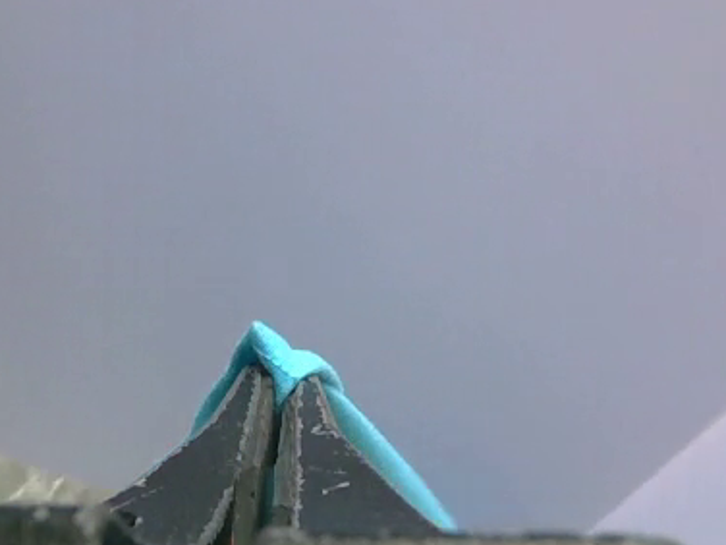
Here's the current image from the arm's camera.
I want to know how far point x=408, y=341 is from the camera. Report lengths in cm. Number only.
82.8

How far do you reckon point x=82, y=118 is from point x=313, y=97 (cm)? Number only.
19.9

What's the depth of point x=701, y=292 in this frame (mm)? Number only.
880

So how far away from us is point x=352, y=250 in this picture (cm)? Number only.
75.3

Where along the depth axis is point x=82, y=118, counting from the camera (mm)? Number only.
630

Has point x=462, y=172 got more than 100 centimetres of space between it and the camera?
No.

